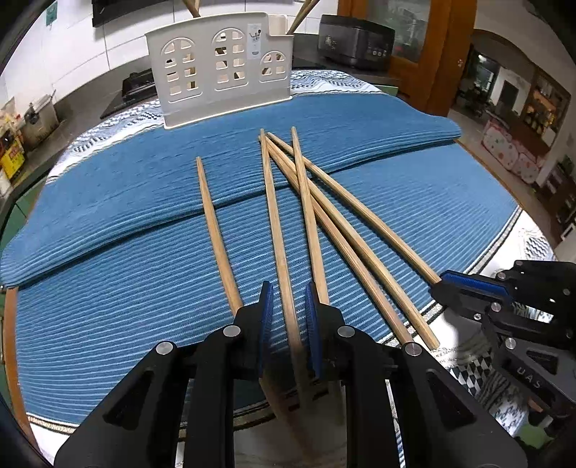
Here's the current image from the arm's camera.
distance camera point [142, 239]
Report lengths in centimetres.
14.4 cm
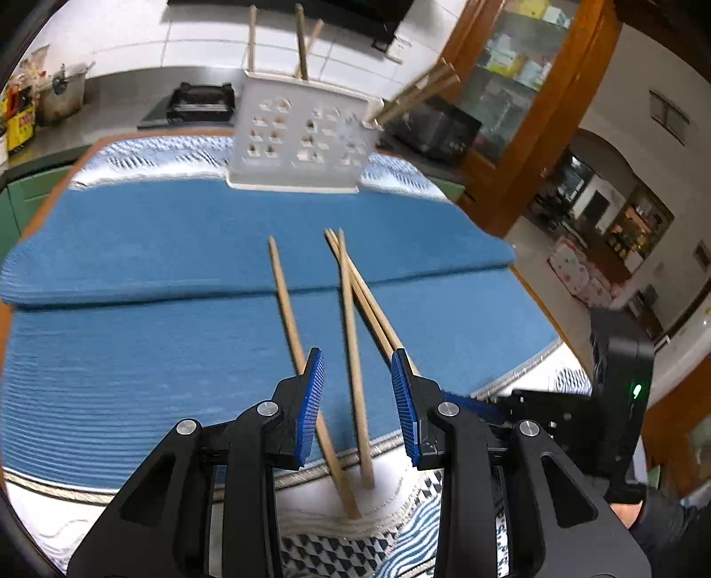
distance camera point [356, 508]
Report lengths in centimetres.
12.7 cm
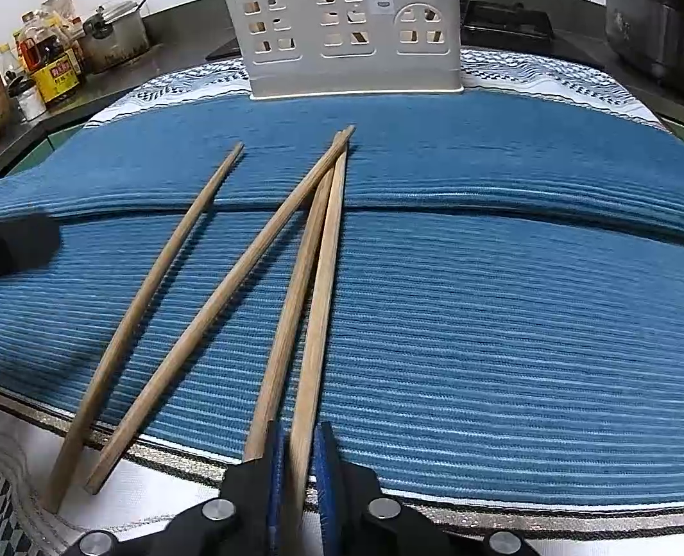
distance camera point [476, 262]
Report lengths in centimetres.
17.4 cm
